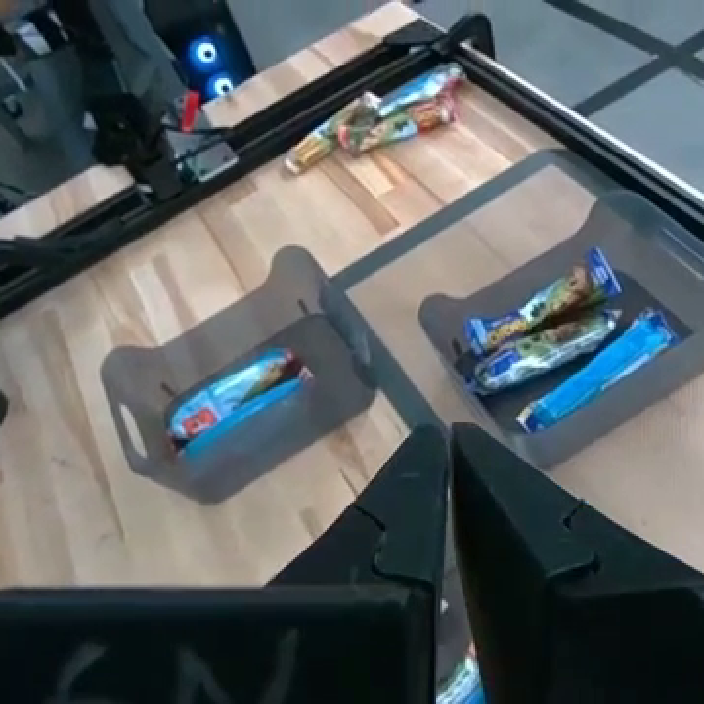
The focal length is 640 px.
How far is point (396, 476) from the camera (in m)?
0.08
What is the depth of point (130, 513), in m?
0.52
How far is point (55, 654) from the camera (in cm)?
3.4
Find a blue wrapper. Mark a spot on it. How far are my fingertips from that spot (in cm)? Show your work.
Where the fingertips would meet: at (460, 456), depth ≈ 10.9 cm
Blue wrapper: at (650, 335), depth ≈ 48.0 cm
Forward = object depth - fingertip depth = 48.0 - 10.9 = 37.1 cm
Right of the fingertips ≈ 17.9 cm
Down from the fingertips ≈ -2.7 cm
Straight-line distance = √(forward² + right² + down²) = √(37.1² + 17.9² + (-2.7)²) = 41.3 cm
